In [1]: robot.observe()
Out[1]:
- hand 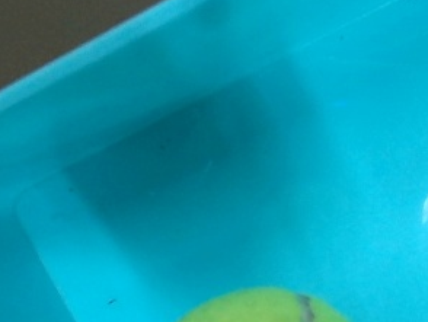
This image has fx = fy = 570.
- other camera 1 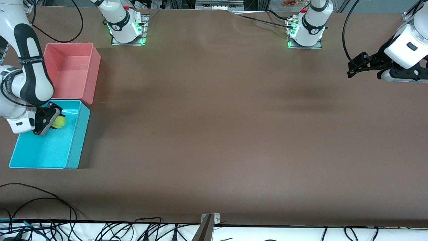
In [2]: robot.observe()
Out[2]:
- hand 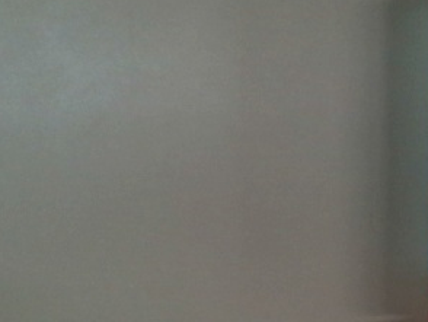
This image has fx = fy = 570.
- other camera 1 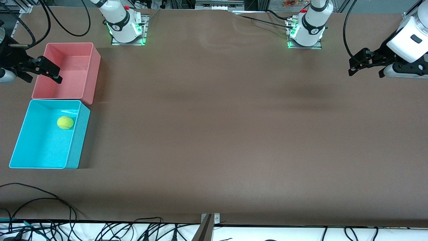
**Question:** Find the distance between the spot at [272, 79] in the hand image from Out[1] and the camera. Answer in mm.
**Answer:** 221 millimetres

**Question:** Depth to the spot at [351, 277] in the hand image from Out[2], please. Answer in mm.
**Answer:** 586 millimetres

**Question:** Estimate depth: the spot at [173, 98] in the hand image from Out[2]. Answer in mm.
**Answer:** 612 millimetres

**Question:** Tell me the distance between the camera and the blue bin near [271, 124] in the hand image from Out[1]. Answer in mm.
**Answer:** 224 millimetres

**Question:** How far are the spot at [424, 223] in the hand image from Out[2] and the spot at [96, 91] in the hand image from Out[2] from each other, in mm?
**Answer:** 375 millimetres

